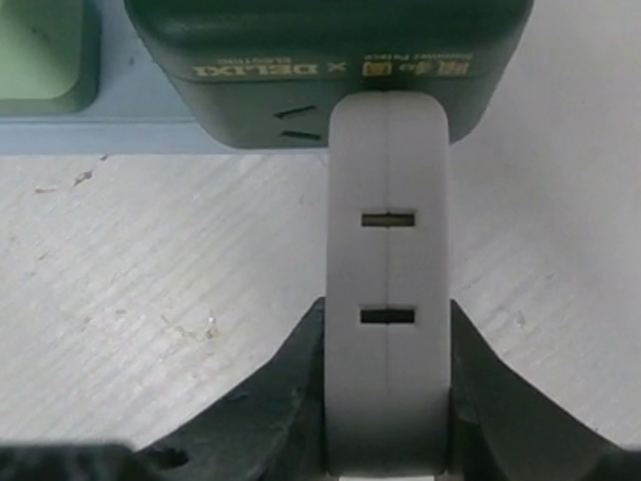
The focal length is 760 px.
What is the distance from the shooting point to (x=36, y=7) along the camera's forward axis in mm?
134

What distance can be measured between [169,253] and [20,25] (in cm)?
8.0

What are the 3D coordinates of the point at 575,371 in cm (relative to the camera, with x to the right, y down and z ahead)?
(6.8, 3.5, 19.8)

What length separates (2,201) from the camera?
19.8 centimetres

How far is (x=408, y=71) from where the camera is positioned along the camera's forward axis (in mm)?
109

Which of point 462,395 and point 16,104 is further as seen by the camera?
point 16,104

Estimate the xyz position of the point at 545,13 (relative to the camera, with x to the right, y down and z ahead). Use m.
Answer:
(0.057, -0.058, 0.183)

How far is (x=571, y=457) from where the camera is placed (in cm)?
7.1

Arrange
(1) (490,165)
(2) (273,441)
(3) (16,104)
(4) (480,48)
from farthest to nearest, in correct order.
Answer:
(1) (490,165) → (3) (16,104) → (4) (480,48) → (2) (273,441)

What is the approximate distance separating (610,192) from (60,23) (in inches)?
5.31

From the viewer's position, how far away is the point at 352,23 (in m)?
0.10

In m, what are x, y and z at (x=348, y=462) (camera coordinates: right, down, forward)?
(0.004, 0.031, 0.107)

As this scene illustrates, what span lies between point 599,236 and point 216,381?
0.11m

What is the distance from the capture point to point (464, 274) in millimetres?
195

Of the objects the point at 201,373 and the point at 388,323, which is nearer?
the point at 388,323

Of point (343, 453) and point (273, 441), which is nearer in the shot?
point (273, 441)

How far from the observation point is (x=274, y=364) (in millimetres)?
107

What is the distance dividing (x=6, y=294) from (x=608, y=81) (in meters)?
0.17

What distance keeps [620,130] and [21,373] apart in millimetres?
169

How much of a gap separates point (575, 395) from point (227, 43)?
144mm

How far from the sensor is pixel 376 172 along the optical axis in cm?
10.9

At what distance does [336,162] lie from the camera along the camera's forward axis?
110 millimetres

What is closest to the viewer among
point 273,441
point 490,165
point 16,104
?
point 273,441
